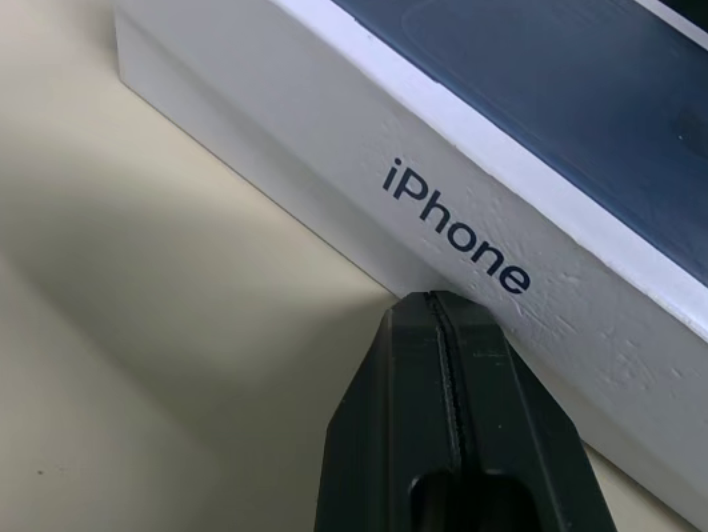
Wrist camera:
1. Tell me the distance from the viewpoint to the surface at (364,271). Use inches.
4.3in.
2. Okay, the surface at (271,208) versus the surface at (68,482): which one's closer to the camera?
The surface at (68,482).
3. In terms of depth, which comes first from the camera: the surface at (539,410) or the surface at (682,503)?
The surface at (539,410).
4. Find the distance between the surface at (527,92) and the camera. Use inches.
3.4in.
5. Along the viewing direction, how far away is the surface at (520,112) in inches?
3.2in.
6. The surface at (539,410) from the surface at (527,92), distance in inches?
2.1in.
